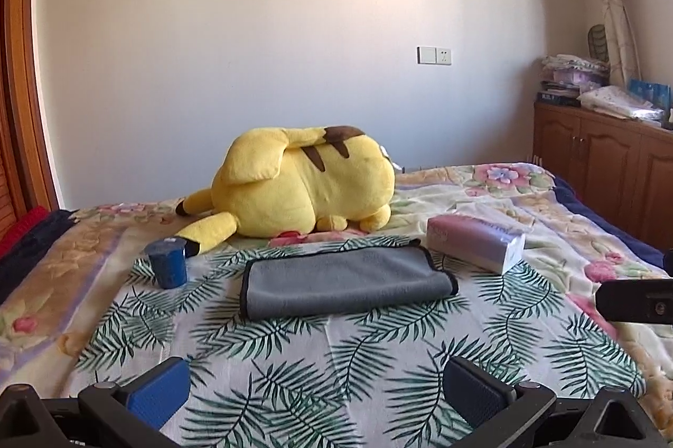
the pink tissue pack camera range: 58 centimetres
closer: the yellow plush toy or the blue cup: the blue cup
the blue cup measured length: 8 centimetres
est. distance the blue cup at <167, 255> to the pink tissue pack at <480, 243>: 48 centimetres
